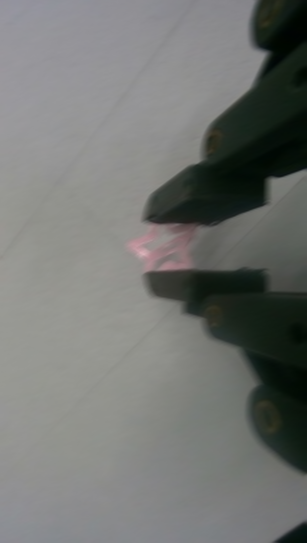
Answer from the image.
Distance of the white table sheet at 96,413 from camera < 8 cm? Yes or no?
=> No.
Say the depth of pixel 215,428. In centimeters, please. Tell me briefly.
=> Depth: 13.5 cm.
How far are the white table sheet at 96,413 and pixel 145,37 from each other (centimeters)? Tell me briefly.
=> Somewhere around 19.7 cm.
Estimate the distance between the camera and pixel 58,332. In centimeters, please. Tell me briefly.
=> About 15.6 cm.
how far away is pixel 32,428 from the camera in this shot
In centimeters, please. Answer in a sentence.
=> The camera is 16.2 cm from pixel 32,428.
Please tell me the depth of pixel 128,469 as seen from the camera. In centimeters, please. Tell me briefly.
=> Close to 14.7 cm.
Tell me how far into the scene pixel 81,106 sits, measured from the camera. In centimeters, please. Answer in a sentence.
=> It's about 14.9 cm away.
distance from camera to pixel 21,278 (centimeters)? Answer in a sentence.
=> It's about 16.1 cm away.
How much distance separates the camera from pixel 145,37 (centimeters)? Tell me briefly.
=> Around 13.9 cm.
